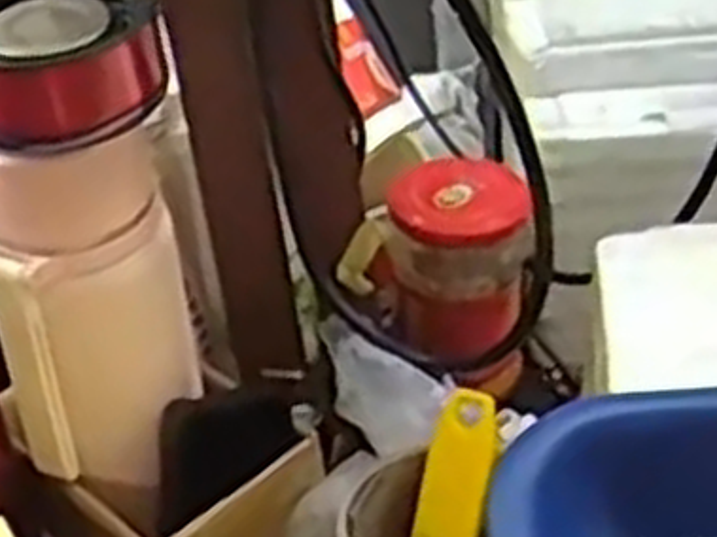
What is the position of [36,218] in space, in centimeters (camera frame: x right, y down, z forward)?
(-11.0, -1.7, 50.1)

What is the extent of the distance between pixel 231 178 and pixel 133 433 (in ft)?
0.371

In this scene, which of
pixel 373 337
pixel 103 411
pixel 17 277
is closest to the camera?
pixel 17 277

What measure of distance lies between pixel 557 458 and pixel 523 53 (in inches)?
13.12

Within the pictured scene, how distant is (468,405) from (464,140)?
219 millimetres

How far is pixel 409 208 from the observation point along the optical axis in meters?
0.663

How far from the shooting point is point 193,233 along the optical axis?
63.3 cm

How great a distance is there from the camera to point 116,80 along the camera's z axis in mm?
467

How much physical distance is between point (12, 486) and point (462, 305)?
8.84 inches

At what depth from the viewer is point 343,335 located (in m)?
0.609

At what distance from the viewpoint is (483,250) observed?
0.654 m

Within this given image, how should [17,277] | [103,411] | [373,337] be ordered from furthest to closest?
[373,337] > [103,411] > [17,277]

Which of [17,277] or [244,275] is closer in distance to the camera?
[17,277]

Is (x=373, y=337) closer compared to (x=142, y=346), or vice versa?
(x=142, y=346)

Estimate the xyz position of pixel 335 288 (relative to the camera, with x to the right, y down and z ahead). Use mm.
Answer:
(-9, 9, 612)

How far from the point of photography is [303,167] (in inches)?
23.12

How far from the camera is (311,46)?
550 mm

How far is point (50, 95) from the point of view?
462 mm

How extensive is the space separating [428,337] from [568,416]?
29.9 cm

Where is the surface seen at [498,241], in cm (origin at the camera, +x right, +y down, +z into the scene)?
(6.3, -1.2, 65.0)

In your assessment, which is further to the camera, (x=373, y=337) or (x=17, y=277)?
(x=373, y=337)

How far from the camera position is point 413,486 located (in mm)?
541

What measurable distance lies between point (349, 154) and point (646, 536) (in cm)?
23.3
